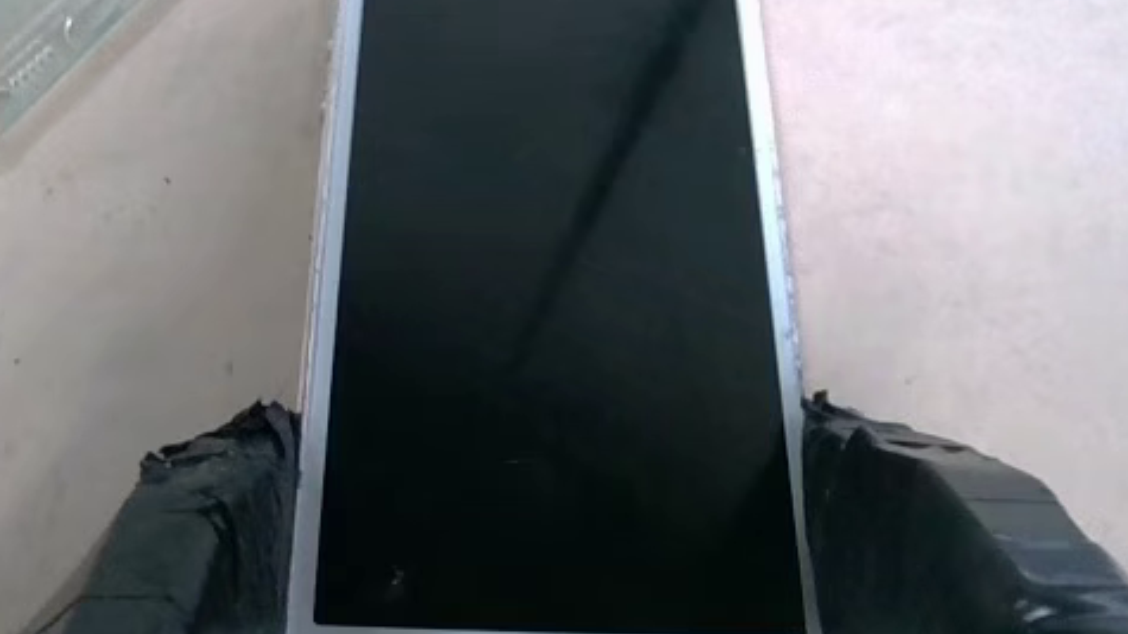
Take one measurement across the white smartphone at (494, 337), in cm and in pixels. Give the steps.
Physical size ≈ 5.5 cm
Edge pixels: (310, 330), (794, 349)
Size in pixels = sqrt((794 - 310)^2 + (349 - 330)^2) = 484 px
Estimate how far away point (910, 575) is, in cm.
7.5
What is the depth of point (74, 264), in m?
0.116
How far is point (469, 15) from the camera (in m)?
0.124
